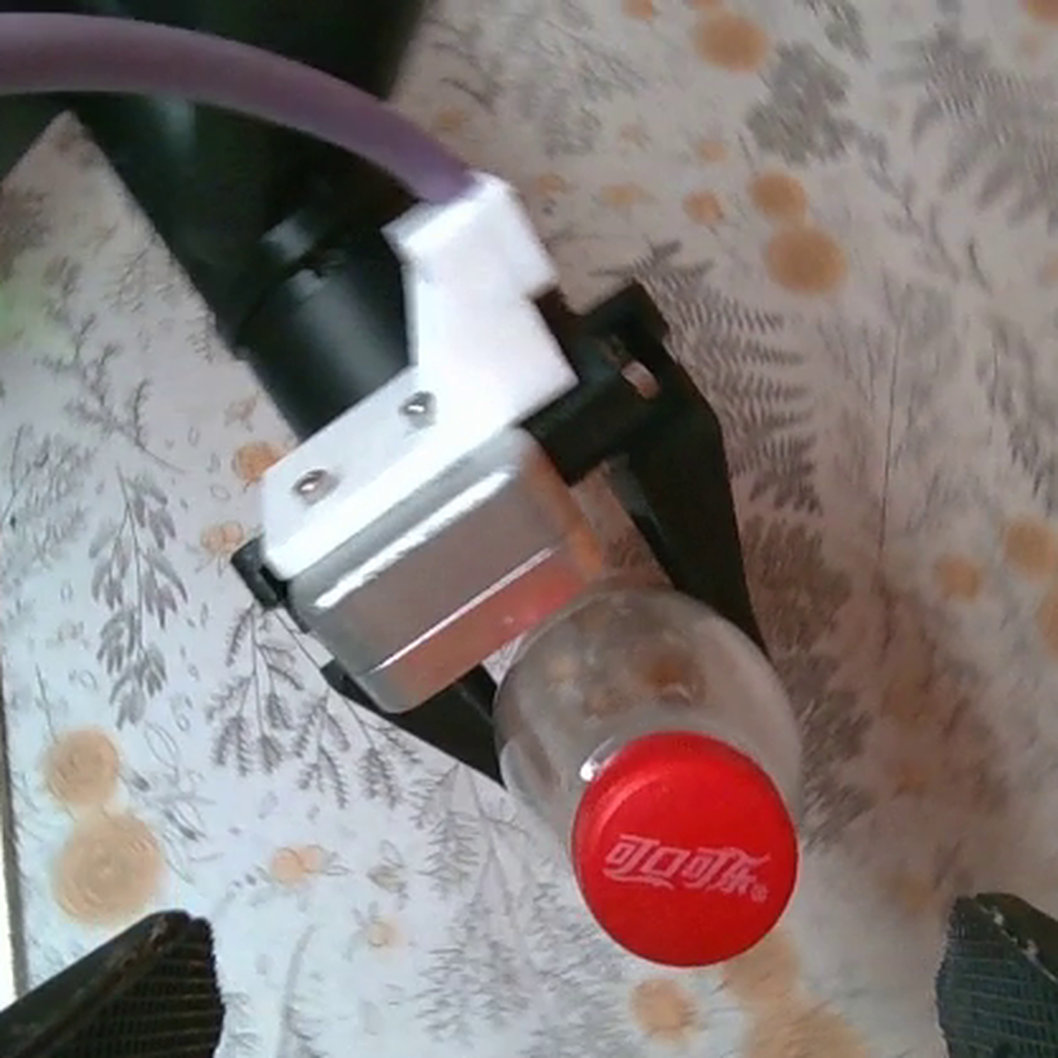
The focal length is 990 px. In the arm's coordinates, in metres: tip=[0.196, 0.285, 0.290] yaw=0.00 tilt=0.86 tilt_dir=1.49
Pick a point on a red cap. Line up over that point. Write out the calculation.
Red cap: at (686, 853)
Spot straight below the gripper: (508, 999)
Offset right in the picture ≈ 0.016 m
Offset up in the picture ≈ 0.013 m
Picture right, in the arm's axes = (cos(yaw), sin(yaw)) = (cos(0.00), sin(0.00)) = (1.000, 0.000)
Picture up, in the arm's axes = (-sin(yaw), cos(yaw)) = (0.000, 1.000)
Move = offset right × picture right + offset up × picture up = 0.016 × (1.000, 0.000) + 0.013 × (0.000, 1.000) = (0.016, 0.013) m
Target = tip + move = (0.196, 0.285) + (0.016, 0.013) = (0.212, 0.298) m
Length of the move = √(0.016² + 0.013²) = 0.021 m
Lined up before the move (within 0.02 m)? 0.021 ≥ 0.02, so no
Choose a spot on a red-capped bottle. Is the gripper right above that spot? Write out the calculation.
Red-capped bottle: at (635, 666)
Spot straight below the gripper: (508, 999)
Offset right in the picture ≈ 0.017 m
Offset up in the picture ≈ 0.052 m
Picture right, in the arm's axes = (cos(yaw), sin(yaw)) = (cos(0.00), sin(0.00)) = (1.000, 0.000)
Picture up, in the arm's axes = (-sin(yaw), cos(yaw)) = (0.000, 1.000)
Move = offset right × picture right + offset up × picture up = 0.017 × (1.000, 0.000) + 0.052 × (0.000, 1.000) = (0.017, 0.052) m
Target = tip + move = (0.196, 0.285) + (0.017, 0.052) = (0.213, 0.337) m
Length of the move = √(0.017² + 0.052²) = 0.055 m
Lined up (within 0.02 m)? 0.055 ≥ 0.02, so no
